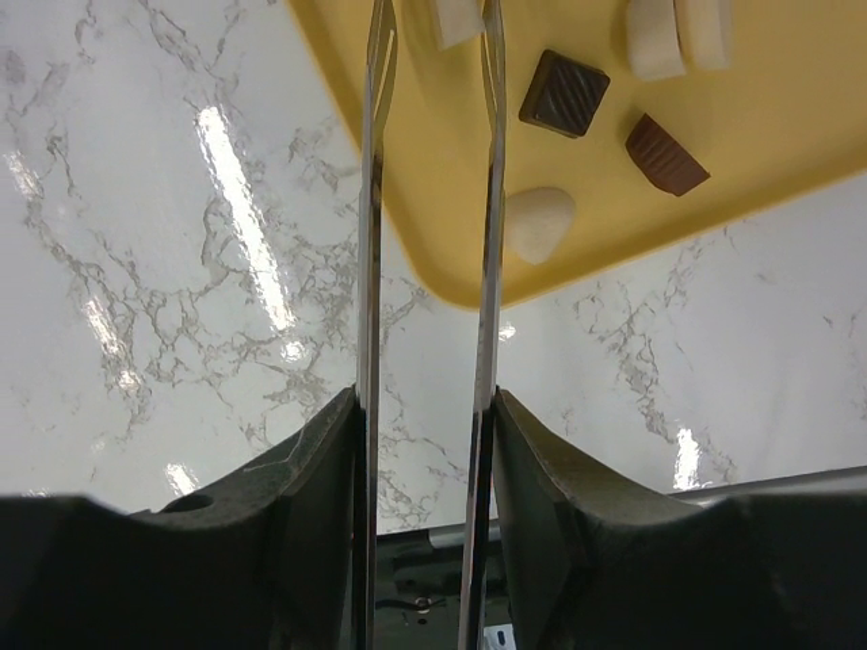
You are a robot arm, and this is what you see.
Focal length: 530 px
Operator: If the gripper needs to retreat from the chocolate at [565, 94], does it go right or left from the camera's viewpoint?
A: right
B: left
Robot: B
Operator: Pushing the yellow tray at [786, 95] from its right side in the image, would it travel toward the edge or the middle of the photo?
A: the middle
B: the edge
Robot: A
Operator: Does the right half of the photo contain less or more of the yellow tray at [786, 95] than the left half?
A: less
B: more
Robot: B
